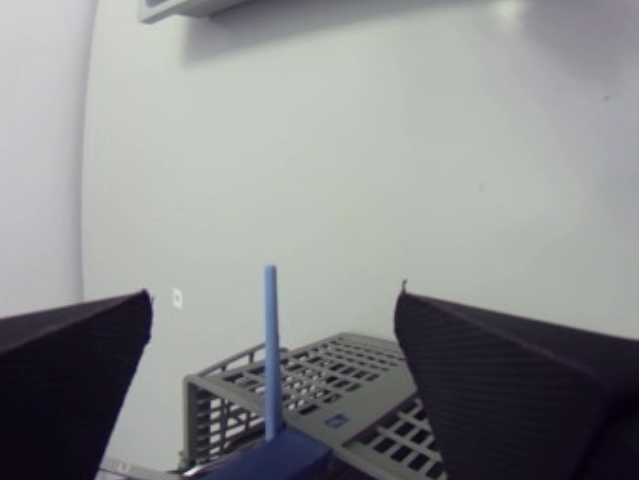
Query: Which is nearer to the camera, would you say: the spot at x=186, y=95 or the spot at x=19, y=382?
Result: spot at x=19, y=382
Query: Please verify whether the lens is less than 20 inches from the spot at x=488, y=90.
Result: yes
Query: Which has the larger depth value, the spot at x=361, y=46 or the spot at x=228, y=473?
Result: spot at x=361, y=46
Query: Checking: how far is the spot at x=630, y=241 from my camera right now, in inches?
Result: 6.4
